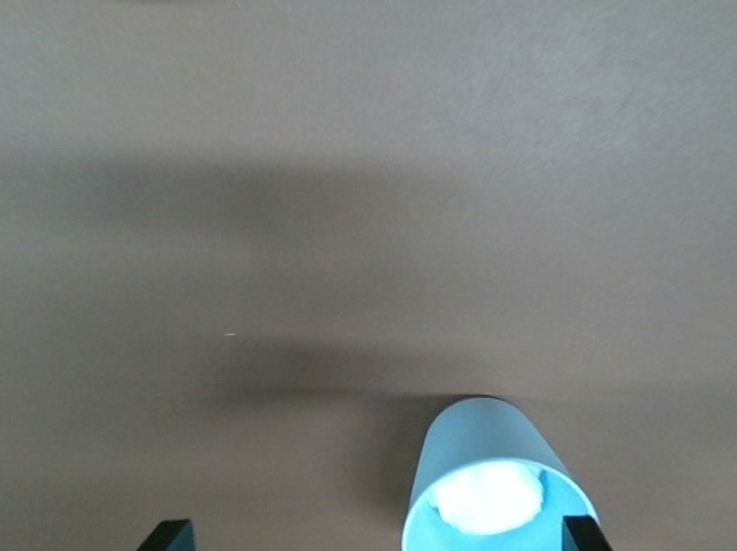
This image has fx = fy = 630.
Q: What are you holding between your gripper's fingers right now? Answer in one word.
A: Nothing
Q: What is the depth value of the blue cup at (491, 514)?
A: 0.284 metres
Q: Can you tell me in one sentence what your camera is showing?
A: A light blue cup with something bright white inside sits near the bottom of a plain, shadowed surface, with the dark tips of my gripper at the lower edge.
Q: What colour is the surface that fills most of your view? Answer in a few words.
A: Dull greyish brown
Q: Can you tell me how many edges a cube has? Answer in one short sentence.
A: A cube has 12 edges.
Q: Of pixel (76, 384) and pixel (620, 144), which has the smaller depth?
A: pixel (620, 144)
Q: Tell me how far into the scene pixel (681, 306) sits, measured from the camera.
A: 0.285 metres
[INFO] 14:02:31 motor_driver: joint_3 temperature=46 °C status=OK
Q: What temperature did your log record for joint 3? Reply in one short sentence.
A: The log recorded 46 °C for joint 3.
